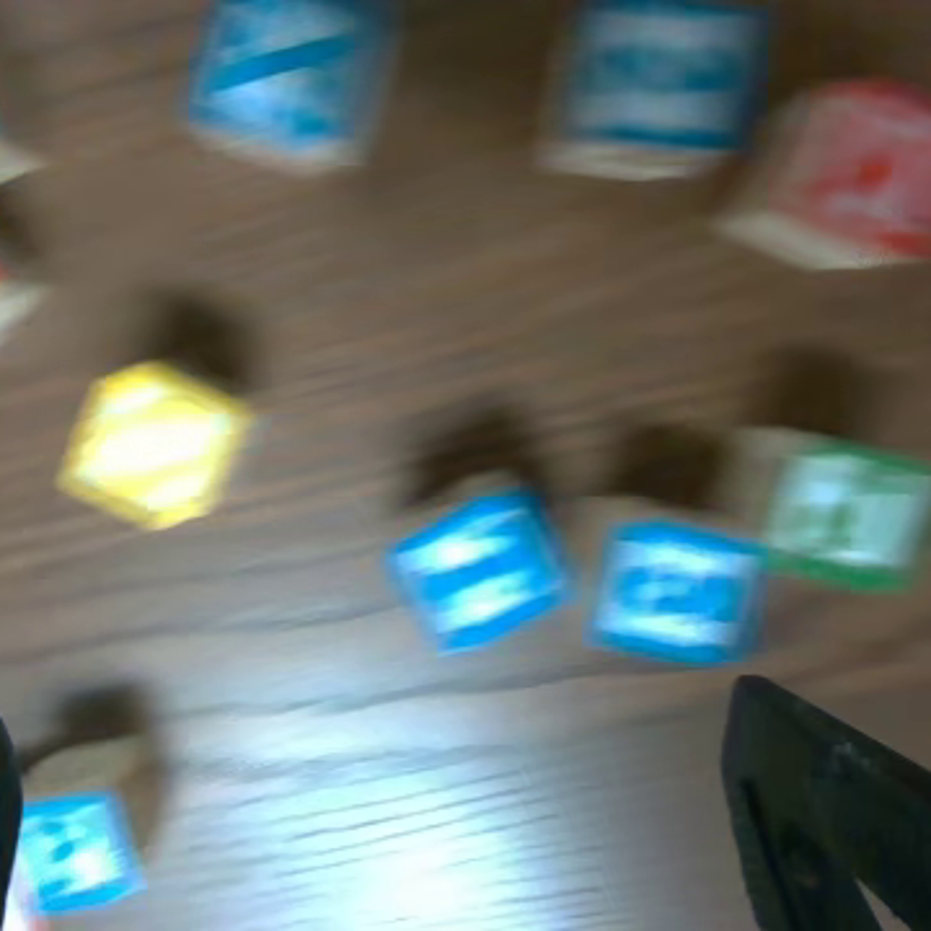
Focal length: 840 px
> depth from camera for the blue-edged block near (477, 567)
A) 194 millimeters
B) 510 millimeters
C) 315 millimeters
A
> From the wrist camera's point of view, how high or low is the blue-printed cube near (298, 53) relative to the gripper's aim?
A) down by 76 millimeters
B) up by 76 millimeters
B
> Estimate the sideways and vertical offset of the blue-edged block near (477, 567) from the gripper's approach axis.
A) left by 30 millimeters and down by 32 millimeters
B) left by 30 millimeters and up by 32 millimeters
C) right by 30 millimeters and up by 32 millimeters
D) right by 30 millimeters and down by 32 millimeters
D
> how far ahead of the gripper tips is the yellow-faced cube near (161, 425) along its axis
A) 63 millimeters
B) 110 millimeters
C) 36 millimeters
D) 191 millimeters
B
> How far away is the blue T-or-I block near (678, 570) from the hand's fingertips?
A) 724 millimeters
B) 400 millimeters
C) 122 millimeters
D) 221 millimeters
C
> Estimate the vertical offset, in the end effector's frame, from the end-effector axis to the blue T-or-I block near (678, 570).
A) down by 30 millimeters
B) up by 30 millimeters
A
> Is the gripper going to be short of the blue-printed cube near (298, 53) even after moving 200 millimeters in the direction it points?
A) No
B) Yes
A
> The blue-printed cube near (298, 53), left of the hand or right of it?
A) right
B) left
B
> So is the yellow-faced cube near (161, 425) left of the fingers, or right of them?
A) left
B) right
A
